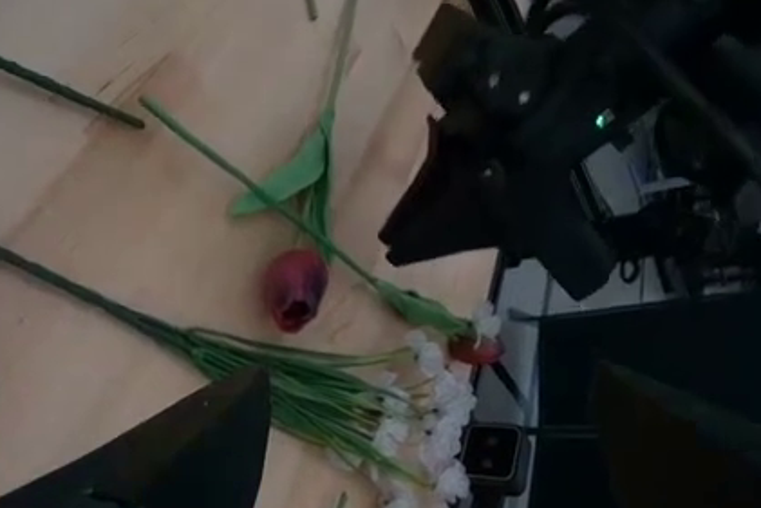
gripper opening for the dark red tulip at pixel (295, 273): 3.3 cm
